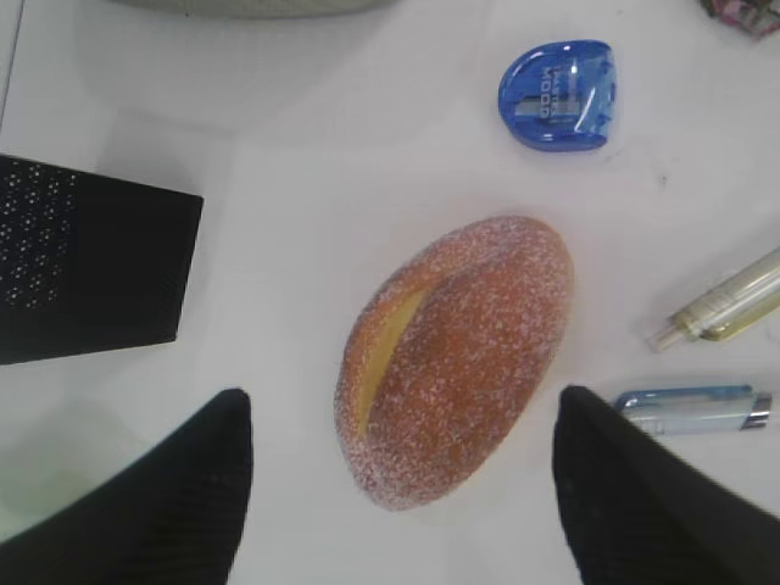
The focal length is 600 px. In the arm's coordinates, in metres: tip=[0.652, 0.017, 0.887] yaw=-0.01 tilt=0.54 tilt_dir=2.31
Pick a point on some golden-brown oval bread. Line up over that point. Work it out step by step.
Golden-brown oval bread: at (453, 344)
Where the gripper would land: (479, 383)
Offset right in the picture ≈ -0.007 m
Offset up in the picture ≈ 0.011 m
Picture right, in the arm's axes = (cos(yaw), sin(yaw)) = (cos(-0.01), sin(-0.01)) = (1.000, -0.010)
Picture up, in the arm's axes = (-sin(yaw), cos(yaw)) = (0.010, 1.000)
Move = offset right × picture right + offset up × picture up = -0.007 × (1.000, -0.010) + 0.011 × (0.010, 1.000) = (-0.007, 0.011) m
Goal = tip + move = (0.652, 0.017) + (-0.007, 0.011) = (0.645, 0.028) m
Distance to move = √((-0.007)² + 0.011²) = 0.013 m
Lined up already (within 0.02 m)? 0.013 < 0.02, so yes
